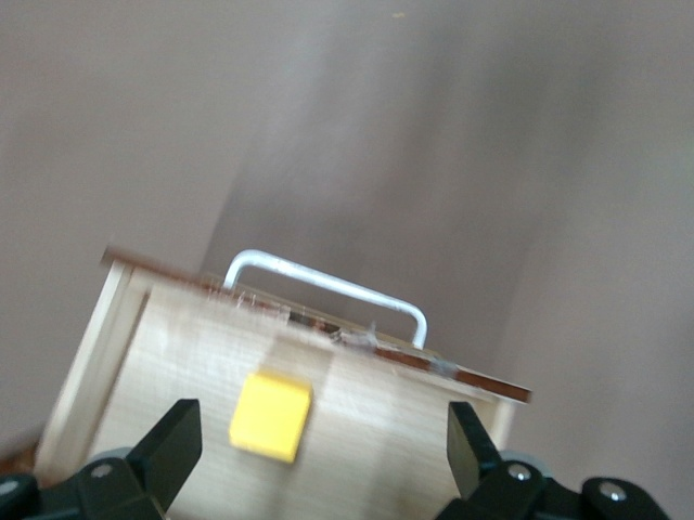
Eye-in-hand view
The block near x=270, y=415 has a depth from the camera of 0.312 m.
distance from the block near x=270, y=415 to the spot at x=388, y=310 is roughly 0.207 m
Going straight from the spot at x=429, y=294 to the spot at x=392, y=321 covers 0.054 m.
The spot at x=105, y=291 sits 0.309 m from the camera.
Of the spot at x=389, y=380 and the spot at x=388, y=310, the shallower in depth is the spot at x=389, y=380.
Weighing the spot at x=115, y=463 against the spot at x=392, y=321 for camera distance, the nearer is the spot at x=115, y=463.
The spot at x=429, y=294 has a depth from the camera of 0.483 m.
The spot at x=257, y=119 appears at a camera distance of 0.487 m.
